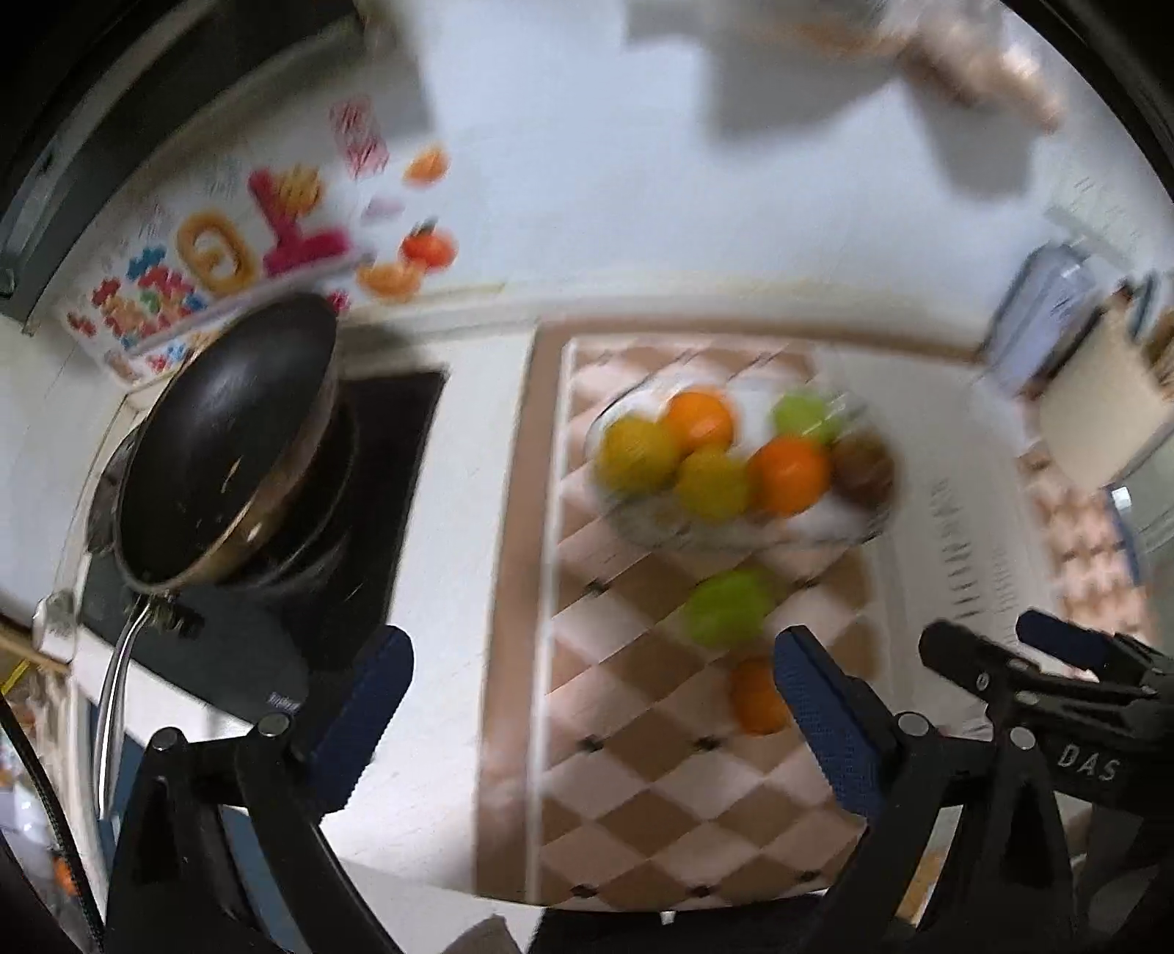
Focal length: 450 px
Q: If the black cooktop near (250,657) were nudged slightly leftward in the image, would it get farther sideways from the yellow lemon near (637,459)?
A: Yes
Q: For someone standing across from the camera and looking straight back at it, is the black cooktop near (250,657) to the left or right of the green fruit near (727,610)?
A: Right
